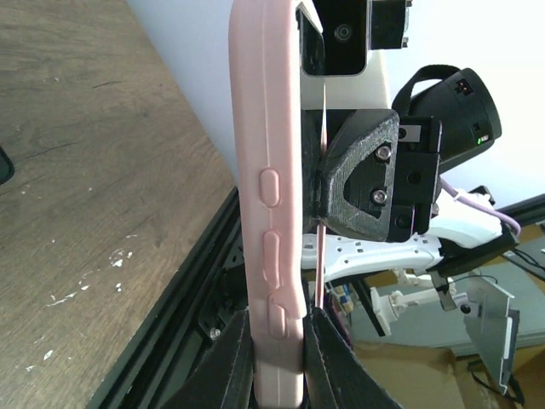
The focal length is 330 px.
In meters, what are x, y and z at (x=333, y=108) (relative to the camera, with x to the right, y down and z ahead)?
(0.033, -0.056, 0.190)

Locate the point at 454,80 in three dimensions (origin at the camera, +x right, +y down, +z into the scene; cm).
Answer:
(12.5, -8.9, 23.1)

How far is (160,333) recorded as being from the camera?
373mm

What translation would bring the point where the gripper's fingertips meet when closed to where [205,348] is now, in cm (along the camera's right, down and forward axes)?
(-9.1, 14.6, 33.2)

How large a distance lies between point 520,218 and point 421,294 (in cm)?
71.1

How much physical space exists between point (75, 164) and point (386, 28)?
335mm

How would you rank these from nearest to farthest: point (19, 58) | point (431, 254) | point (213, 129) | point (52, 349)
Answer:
point (52, 349) → point (19, 58) → point (431, 254) → point (213, 129)

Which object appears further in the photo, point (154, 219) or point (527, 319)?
point (527, 319)

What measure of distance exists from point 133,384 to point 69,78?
353mm

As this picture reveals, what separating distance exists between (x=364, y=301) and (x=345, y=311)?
1.266 feet

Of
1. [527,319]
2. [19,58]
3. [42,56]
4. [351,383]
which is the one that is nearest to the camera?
[351,383]

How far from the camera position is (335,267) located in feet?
1.461

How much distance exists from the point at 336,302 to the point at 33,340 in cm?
85.2

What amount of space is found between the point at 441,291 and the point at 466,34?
58.8 centimetres

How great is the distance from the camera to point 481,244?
1.451ft

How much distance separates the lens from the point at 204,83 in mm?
686

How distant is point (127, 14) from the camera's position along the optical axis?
57.8 centimetres

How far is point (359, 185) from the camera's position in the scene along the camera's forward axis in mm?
163

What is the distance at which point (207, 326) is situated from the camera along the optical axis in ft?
1.414

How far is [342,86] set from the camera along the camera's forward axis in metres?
0.181

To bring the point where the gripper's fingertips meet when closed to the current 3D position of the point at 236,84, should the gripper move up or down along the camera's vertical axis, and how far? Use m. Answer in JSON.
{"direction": "up", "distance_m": 0.058}

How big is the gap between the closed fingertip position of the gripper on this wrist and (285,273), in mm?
30

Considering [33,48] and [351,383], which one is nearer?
[351,383]

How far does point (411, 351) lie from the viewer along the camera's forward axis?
328.3cm

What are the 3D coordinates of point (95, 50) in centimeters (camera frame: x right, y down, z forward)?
(-25.2, -21.9, 46.2)

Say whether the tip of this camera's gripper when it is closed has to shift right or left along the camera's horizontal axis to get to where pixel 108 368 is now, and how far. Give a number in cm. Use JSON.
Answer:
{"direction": "left", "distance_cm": 15.4}
